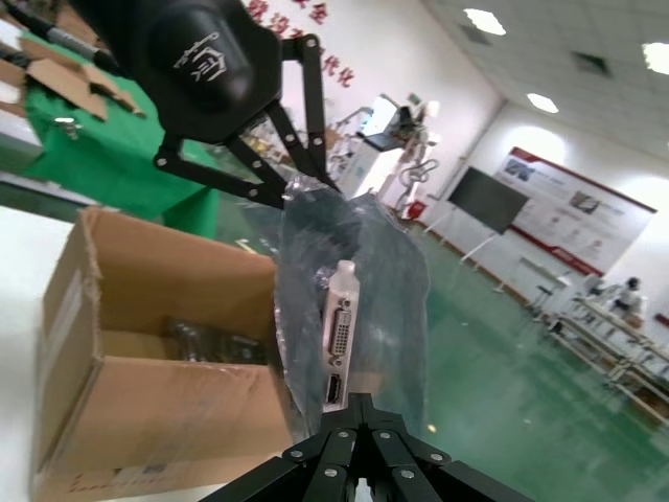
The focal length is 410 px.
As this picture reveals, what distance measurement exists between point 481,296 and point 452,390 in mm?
3275

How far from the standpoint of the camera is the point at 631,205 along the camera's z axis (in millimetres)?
5654

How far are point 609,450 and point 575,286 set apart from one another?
301.6cm

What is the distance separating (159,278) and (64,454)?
0.836 ft

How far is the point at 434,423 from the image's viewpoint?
7.520 feet

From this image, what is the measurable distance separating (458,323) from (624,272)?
10.028ft

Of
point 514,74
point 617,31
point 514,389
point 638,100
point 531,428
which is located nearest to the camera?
point 531,428

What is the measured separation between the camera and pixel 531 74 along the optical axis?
602.3cm

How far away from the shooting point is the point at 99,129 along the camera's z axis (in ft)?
3.903

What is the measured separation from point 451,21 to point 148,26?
274.97 inches

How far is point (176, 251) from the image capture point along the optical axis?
0.521 metres

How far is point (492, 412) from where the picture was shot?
279.7cm

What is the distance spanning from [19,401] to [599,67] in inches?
243.82

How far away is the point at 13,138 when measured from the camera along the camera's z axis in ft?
8.155

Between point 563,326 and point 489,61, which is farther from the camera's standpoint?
point 489,61

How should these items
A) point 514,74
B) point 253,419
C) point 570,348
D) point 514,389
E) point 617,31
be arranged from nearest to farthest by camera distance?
point 253,419 → point 514,389 → point 617,31 → point 570,348 → point 514,74

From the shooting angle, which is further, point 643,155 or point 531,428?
point 643,155

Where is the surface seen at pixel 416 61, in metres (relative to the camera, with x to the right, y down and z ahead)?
(1.230, -2.966, 6.276)

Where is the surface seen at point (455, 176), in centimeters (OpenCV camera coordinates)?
(212.0, -138.7, 732.3)

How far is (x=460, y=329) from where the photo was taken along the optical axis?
4005 millimetres

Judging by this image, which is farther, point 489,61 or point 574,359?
point 489,61

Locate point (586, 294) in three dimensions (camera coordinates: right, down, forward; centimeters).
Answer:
(348.8, 56.6, 566.1)

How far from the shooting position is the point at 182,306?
22.32 inches
